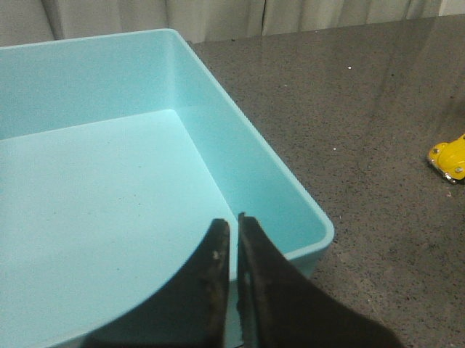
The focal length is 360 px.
### Is 5.3 inches more than the distance from the fingertips to the blue box at (x=128, y=148)? Reply YES or NO.
NO

### how much to nudge the hand left or right for the yellow beetle at (x=446, y=156)
No need to be exact. Tell me briefly.
Best guess: 9 inches to the right.

### Give the along-axis distance from the fingertip plane to the yellow beetle at (x=446, y=156). No need to be exact. Tell me briefly.
The yellow beetle at (x=446, y=156): 10 inches.

